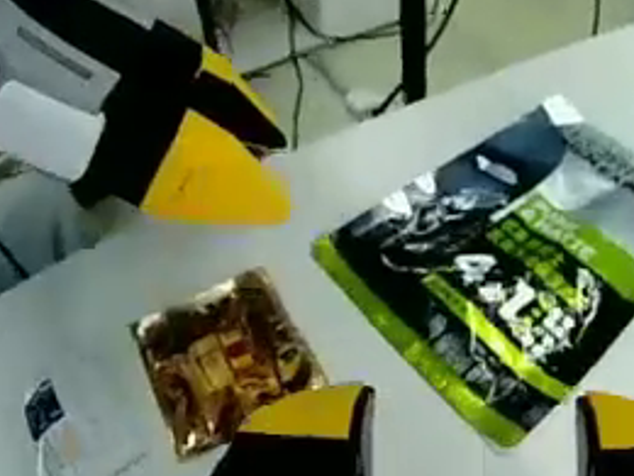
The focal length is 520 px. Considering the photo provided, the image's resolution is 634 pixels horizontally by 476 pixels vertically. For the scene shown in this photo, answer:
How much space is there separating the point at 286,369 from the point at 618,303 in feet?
0.417

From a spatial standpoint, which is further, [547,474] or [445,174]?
[445,174]

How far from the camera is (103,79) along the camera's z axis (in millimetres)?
132

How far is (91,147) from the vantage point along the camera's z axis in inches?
4.91

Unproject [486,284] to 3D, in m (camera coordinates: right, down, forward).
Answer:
(0.064, 0.019, 0.191)

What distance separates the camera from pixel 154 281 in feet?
0.741

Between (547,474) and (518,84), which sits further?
(518,84)

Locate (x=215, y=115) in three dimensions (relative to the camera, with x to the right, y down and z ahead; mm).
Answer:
(-39, -43, 186)

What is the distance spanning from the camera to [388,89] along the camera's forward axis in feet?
5.085

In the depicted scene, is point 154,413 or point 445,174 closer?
point 154,413

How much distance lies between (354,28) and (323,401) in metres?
1.847

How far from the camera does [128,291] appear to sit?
22.5cm

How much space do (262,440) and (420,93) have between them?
2.171 ft

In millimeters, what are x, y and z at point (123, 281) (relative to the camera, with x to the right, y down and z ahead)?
(-91, 22, 229)

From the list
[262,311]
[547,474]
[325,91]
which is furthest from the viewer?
[325,91]

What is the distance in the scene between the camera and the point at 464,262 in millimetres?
199

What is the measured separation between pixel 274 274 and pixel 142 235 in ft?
0.250

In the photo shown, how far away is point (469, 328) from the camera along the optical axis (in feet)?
0.592

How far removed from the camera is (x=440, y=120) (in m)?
0.268

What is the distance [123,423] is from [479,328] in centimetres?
14.1

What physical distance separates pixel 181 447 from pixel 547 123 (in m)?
0.231

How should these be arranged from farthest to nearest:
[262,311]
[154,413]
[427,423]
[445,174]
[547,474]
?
[445,174] → [262,311] → [154,413] → [427,423] → [547,474]

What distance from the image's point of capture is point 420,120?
0.271 meters
